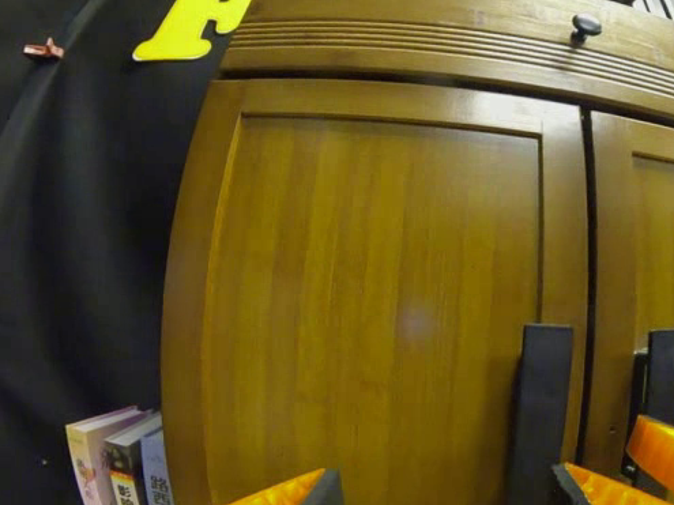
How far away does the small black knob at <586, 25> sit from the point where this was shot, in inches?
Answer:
10 in
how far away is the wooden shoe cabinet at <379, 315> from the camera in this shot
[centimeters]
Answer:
27 cm
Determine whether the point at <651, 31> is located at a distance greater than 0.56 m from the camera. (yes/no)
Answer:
no
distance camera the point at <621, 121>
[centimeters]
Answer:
26 cm
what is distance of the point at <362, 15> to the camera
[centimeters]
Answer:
31 cm
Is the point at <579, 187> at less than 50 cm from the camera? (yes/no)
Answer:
yes
